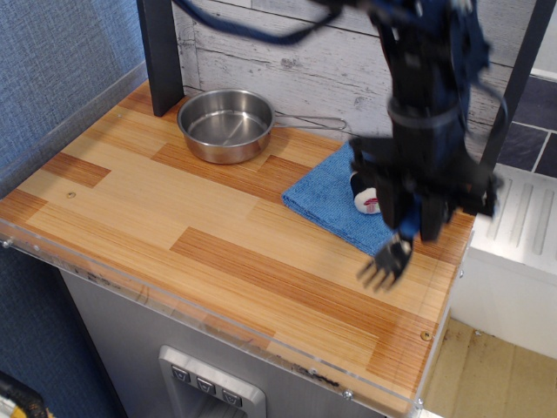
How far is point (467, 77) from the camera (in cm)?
28.4
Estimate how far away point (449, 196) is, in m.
0.33
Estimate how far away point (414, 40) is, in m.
0.29
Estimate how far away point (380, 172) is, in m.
0.35
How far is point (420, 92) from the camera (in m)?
0.29
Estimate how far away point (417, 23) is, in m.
0.23
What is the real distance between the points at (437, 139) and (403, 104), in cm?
2.9
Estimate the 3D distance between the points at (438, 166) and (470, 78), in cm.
5.8
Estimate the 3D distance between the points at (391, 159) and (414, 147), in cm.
2.6
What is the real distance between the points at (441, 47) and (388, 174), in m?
0.10
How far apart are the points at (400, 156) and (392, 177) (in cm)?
2.5
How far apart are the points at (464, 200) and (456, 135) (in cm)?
4.1
